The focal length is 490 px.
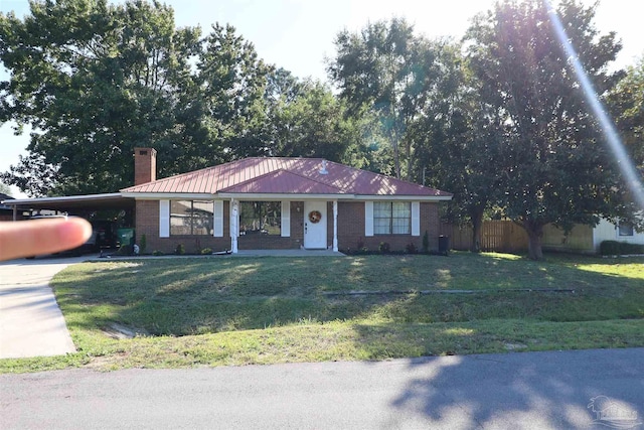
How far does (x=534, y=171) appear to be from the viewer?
18828 mm

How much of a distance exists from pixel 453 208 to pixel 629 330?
18.5 metres

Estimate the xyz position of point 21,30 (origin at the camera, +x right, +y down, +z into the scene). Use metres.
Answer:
(-17.94, -11.00, 29.17)

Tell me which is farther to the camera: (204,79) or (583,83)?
(204,79)

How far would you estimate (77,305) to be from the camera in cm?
1003

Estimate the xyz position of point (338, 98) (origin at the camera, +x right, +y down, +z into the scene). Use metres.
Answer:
(1.09, -7.67, 32.09)

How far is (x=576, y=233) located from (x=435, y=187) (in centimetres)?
815

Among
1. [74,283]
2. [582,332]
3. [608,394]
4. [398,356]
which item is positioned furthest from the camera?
[74,283]

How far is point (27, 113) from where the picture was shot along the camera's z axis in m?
32.3

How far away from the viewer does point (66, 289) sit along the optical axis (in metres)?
11.6

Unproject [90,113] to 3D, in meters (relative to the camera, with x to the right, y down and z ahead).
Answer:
(-13.47, -5.90, 28.36)

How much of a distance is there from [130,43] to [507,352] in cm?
3000

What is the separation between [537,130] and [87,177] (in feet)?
90.1

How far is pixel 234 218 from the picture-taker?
804 inches

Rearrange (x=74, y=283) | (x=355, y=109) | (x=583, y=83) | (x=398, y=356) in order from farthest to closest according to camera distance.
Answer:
(x=355, y=109)
(x=583, y=83)
(x=74, y=283)
(x=398, y=356)

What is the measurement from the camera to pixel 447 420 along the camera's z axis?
4.50 metres

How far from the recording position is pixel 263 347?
7020mm

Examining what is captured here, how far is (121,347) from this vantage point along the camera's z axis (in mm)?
7062

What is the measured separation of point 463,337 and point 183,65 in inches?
1187

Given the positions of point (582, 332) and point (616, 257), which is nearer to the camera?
point (582, 332)

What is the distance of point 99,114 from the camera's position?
28.3 m

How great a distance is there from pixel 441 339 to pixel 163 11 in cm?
3164

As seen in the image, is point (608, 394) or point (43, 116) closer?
point (608, 394)
